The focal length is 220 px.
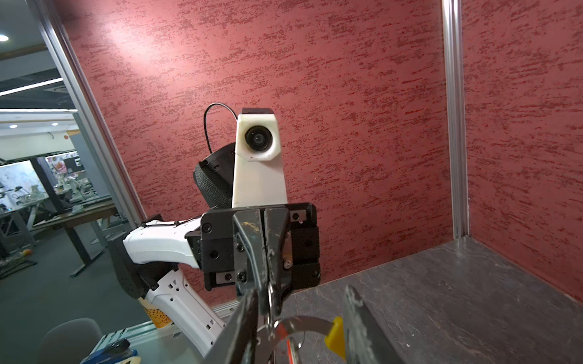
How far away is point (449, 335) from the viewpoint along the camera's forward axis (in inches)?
20.12

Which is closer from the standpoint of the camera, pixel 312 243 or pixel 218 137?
pixel 312 243

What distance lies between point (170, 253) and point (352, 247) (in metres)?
0.603

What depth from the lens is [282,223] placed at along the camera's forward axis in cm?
16.8

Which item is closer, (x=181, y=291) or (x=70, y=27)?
(x=181, y=291)

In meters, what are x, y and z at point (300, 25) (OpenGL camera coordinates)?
(0.025, 0.400, -0.593)

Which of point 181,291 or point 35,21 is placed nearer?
point 181,291

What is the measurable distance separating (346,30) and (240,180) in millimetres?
605

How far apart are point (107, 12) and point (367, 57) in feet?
2.228

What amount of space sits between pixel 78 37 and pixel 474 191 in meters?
1.203

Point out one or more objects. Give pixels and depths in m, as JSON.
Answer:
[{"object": "yellow sleeve", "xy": [337, 334], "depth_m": 0.103}]

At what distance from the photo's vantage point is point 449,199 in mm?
789

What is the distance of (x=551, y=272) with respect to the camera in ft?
1.833

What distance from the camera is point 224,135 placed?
2.129ft

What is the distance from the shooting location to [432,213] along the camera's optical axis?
79.6 cm

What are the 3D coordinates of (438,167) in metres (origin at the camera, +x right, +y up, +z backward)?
(0.507, 0.048, -0.752)

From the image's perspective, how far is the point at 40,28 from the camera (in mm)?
521

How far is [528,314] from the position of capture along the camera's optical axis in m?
0.503
